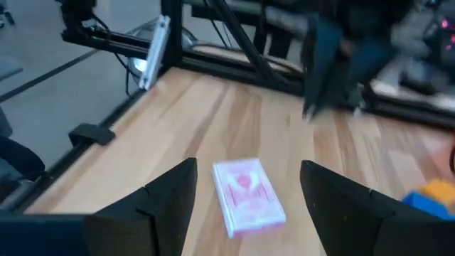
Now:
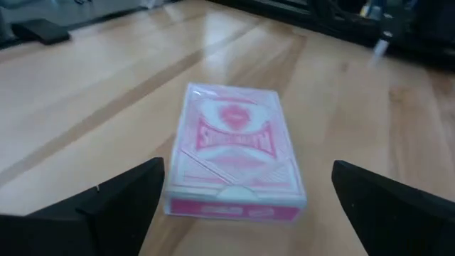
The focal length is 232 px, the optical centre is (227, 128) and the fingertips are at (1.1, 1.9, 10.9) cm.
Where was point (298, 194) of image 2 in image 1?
[282, 215]
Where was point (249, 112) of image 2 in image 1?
[249, 176]
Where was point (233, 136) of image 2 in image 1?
[247, 193]
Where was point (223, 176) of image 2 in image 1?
[250, 216]
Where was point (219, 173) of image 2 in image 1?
[248, 215]
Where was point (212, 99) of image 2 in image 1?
[230, 172]
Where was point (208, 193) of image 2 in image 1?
[248, 225]
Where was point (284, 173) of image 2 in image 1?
[274, 206]
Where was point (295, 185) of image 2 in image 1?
[280, 211]
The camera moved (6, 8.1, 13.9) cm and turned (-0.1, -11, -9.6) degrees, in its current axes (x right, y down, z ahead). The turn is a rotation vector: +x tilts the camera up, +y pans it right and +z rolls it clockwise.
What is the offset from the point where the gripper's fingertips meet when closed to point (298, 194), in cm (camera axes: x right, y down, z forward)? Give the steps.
In image 1: (282, 215)
Lens distortion: small
Corrected for the turn = (282, 215) rotated by (0.1, 11, 9.6) degrees = (315, 232)
Disparity in y = 232 − 194 = 38 px
Pixels from centre = 232 − 128 = 104 px
Depth = (focal length × move down − pixels from centre × move ahead) / disparity = (232 × 8.1 − 104 × 13.9) / 38 = (1879.2 − 1445.6) / 38 = 433.6 / 38 = 11.4 cm
Right of the camera = (x − centre x) × depth / focal length = (298 − 227) × 11.4 / 232 = 3.5 cm
Down from the camera = (y − centre y) × depth / focal length = (194 − 128) × 11.4 / 232 = 3.2 cm
From the fingertips = (right, down, depth) − fingertips = (3.5, 3.2, 11.4) − (1.1, 1.9, 10.9) = (2.4, 1.3, 0.5) cm
If I closed now, would that point be between the fingertips? maybe
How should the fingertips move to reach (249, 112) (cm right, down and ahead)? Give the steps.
In image 1: (249, 176)
Lens distortion: small
Corrected for the turn = (249, 176) rotated by (0.1, 11, 9.6) degrees = (286, 184)
Disparity in y = 184 − 112 = 72 px
Pixels from centre = 184 − 128 = 56 px
Depth = (focal length × move down − pixels from centre × move ahead) / disparity = (232 × 8.1 − 56 × 13.9) / 72 = (1879.2 − 778.4) / 72 = 1100.8 / 72 = 15.3 cm
Right of the camera = (x − centre x) × depth / focal length = (249 − 227) × 15.3 / 232 = 1.5 cm
Down from the camera = (y − centre y) × depth / focal length = (112 − 128) × 15.3 / 232 = -1.1 cm
From the fingertips = (right, down, depth) − fingertips = (1.5, -1.1, 15.3) − (1.1, 1.9, 10.9) = (0.4, -3.0, 4.4) cm
If I closed now, would that point be between the fingertips? no
